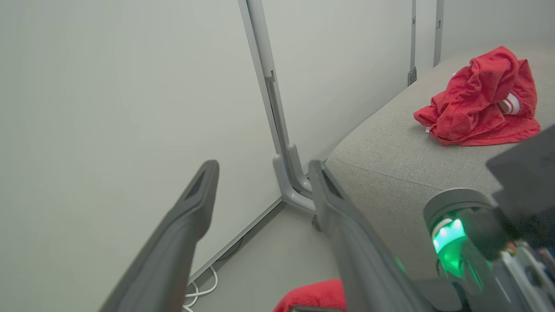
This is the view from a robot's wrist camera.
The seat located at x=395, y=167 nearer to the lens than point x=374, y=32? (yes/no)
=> yes
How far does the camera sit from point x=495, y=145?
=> 38.7 centimeters
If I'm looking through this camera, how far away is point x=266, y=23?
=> 64.4 centimeters
